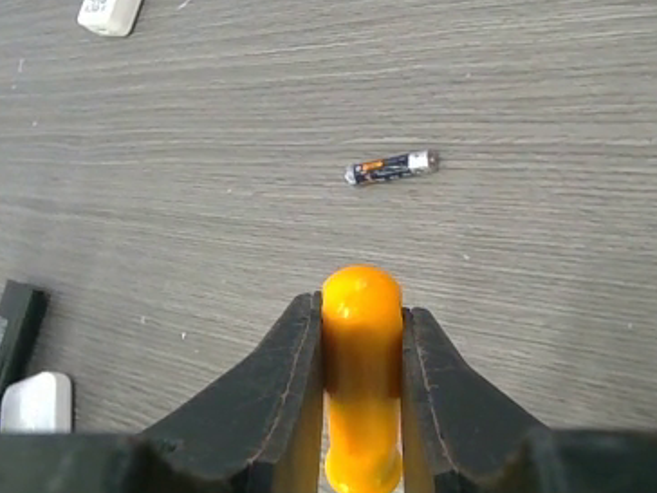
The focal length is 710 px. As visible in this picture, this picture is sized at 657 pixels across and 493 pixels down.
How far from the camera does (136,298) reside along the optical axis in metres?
0.40

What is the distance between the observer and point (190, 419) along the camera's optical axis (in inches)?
3.32

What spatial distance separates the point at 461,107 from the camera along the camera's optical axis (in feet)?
0.99

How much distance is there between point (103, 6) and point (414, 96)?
0.809ft

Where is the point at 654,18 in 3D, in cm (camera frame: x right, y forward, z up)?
(12.4, 25.9, 8.7)

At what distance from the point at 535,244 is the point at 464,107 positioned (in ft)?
0.23

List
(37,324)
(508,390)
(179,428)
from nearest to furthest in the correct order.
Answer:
(179,428) → (508,390) → (37,324)

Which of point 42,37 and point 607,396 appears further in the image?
point 42,37

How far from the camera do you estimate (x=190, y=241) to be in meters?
0.38

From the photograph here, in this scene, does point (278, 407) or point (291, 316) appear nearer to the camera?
point (278, 407)

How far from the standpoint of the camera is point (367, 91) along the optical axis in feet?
1.10

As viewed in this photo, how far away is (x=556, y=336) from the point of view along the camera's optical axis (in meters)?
0.25

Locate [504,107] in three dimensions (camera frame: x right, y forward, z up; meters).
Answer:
(0.073, 0.289, 0.058)

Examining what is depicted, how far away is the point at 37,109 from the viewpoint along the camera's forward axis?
1.701 feet

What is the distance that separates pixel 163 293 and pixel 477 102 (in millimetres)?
196

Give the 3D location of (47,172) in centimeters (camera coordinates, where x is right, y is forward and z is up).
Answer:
(-18.8, 48.6, 5.0)

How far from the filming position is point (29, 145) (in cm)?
51.0

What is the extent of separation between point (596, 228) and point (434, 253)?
0.07 metres

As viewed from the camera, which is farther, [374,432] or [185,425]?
[374,432]

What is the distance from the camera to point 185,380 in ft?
1.18

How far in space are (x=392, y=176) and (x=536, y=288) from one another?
8.2 cm

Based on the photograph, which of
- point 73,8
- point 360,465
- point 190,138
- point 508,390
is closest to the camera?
point 360,465

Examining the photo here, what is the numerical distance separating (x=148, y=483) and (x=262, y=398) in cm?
5.0
